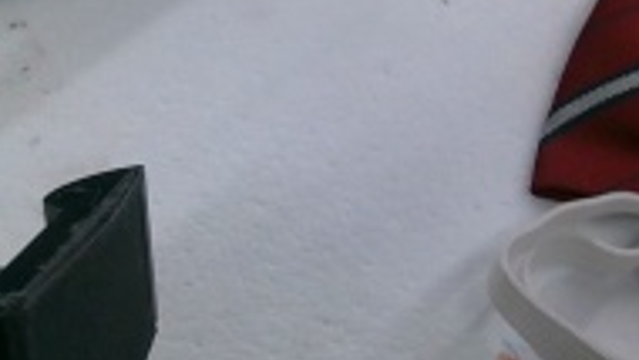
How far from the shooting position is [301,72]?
18.5cm

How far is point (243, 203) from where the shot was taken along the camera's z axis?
17.3 centimetres

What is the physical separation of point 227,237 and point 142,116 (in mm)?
40

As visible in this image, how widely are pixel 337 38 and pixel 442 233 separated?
58mm

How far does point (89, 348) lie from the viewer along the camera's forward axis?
83 mm

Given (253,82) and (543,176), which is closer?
(543,176)

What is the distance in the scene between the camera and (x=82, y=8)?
0.652ft

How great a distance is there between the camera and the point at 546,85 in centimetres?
17.7

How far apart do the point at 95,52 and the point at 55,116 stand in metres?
0.020

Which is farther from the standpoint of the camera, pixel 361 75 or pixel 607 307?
pixel 361 75

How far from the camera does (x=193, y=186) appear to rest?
0.576 feet

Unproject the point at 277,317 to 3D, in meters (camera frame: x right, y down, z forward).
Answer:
(-0.009, 0.030, 0.161)

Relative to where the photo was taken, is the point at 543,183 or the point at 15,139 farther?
the point at 15,139

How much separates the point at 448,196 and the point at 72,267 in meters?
0.106

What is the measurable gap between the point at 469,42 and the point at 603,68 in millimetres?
34

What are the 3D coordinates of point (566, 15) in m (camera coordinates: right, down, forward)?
(0.063, -0.042, 0.184)

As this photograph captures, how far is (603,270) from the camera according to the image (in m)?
0.157

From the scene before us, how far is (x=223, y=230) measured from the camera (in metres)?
0.170

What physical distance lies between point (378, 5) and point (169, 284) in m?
0.088

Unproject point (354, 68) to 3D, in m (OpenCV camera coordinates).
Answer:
(0.009, -0.028, 0.184)

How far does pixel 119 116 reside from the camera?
0.607 feet
